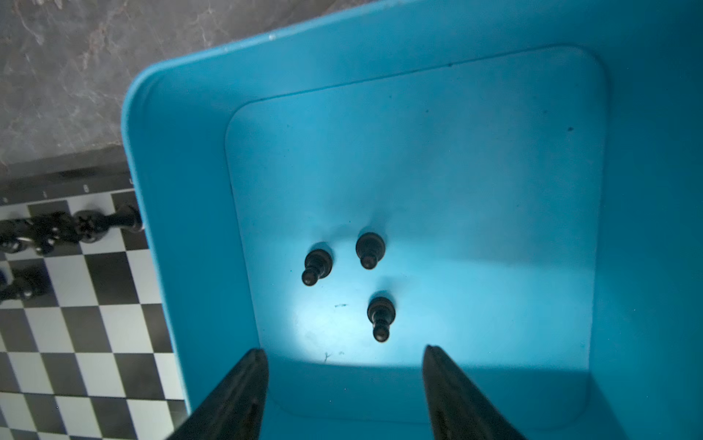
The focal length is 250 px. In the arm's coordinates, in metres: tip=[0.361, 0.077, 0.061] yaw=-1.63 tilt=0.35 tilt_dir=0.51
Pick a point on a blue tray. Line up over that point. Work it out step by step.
Blue tray: pixel (494, 190)
Spot straight below the gripper: (356, 297)
Offset right in the picture ≈ 0.067 m
Offset up in the picture ≈ 0.057 m
Picture right, in the arm's axes = (cos(yaw), sin(yaw)) = (cos(-1.63), sin(-1.63)) = (-0.059, -0.998)
Picture up, in the arm's axes = (-sin(yaw), cos(yaw)) = (0.998, -0.059)
Move = offset right * picture right + offset up * picture up = 0.067 * (-0.059, -0.998) + 0.057 * (0.998, -0.059) = (0.053, -0.070) m
Goal = tip + move = (0.361, 0.077) + (0.053, -0.070) = (0.414, 0.007) m
Length of the move = sqrt(0.053^2 + (-0.070)^2) = 0.088 m
Lined up before moving (within 0.02 m)? 0.088 >= 0.02, so no
